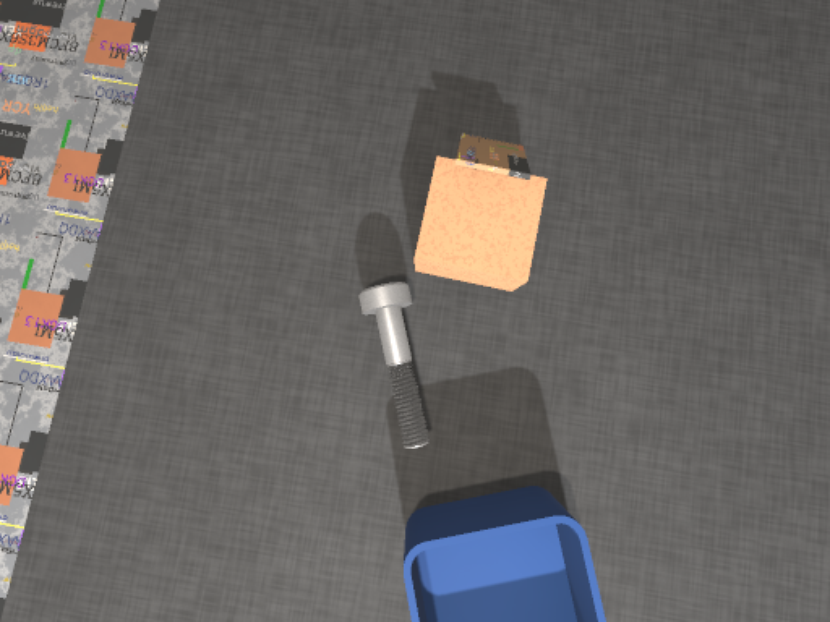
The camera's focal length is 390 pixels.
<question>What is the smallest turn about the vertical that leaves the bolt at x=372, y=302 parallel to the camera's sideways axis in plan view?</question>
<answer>77 degrees</answer>
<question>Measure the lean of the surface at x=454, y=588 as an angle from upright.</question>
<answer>90 degrees</answer>
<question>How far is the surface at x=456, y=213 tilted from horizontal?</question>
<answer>0 degrees</answer>
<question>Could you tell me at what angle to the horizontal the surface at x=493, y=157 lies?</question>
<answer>46 degrees</answer>
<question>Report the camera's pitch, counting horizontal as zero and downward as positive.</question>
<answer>84 degrees</answer>
